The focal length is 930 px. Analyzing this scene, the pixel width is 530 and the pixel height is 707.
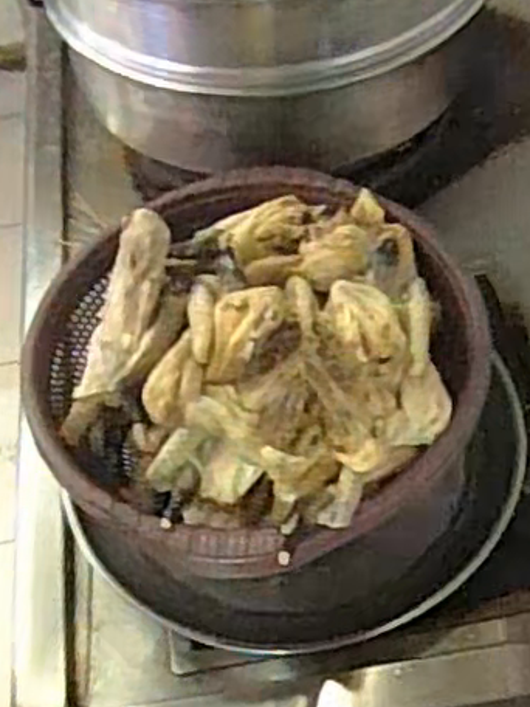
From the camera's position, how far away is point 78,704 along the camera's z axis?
644 millimetres

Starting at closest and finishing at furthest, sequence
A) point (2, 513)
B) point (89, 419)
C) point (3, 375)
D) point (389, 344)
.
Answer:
point (389, 344), point (89, 419), point (2, 513), point (3, 375)

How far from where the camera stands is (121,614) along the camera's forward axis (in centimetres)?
68.0

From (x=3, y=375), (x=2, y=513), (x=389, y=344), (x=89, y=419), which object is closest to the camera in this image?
(x=389, y=344)

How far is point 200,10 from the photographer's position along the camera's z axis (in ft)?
2.329

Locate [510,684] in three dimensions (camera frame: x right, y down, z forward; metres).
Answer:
(0.162, 0.219, 0.613)

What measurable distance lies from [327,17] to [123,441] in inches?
14.14

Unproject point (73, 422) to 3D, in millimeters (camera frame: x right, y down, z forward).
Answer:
(-132, 47, 636)

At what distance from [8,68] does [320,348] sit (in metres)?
2.234

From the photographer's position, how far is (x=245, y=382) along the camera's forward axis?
564 millimetres

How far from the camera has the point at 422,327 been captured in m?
0.594

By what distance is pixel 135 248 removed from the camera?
612 millimetres

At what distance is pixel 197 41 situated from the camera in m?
0.739

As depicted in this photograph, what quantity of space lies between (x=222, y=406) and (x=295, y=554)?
0.315 ft

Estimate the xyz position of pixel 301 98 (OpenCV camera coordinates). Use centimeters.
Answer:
(3.0, -21.1, 77.8)

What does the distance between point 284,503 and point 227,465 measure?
4.2 cm

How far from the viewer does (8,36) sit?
250.2cm

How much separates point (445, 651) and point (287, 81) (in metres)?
0.457

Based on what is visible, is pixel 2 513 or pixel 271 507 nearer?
pixel 271 507

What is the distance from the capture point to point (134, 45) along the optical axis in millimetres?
770

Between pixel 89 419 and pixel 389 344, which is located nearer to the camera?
pixel 389 344

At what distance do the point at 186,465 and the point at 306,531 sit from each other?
0.287ft
